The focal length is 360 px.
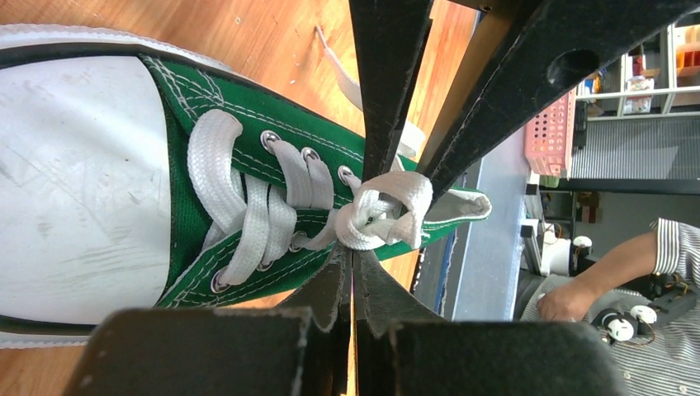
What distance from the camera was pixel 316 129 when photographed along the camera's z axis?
0.487ft

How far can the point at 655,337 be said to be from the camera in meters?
0.743

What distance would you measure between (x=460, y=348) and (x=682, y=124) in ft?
17.515

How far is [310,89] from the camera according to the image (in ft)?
0.660

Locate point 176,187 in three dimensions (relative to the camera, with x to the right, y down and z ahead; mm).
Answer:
(-49, -4, 97)

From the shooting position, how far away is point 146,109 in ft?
0.300

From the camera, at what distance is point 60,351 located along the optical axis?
0.363 feet

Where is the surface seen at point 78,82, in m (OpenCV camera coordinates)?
(-0.064, -0.027, 0.081)

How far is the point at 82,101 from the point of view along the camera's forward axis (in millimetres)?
80

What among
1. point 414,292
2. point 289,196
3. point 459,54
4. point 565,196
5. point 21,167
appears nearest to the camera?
point 21,167

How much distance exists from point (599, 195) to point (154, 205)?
16.677ft

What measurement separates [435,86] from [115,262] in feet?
1.075

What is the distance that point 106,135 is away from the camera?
8.3cm

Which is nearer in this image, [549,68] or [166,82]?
[549,68]

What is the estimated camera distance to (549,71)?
7.2cm

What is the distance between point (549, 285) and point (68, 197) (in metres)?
1.060

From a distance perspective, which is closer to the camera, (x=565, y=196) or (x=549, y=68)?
(x=549, y=68)
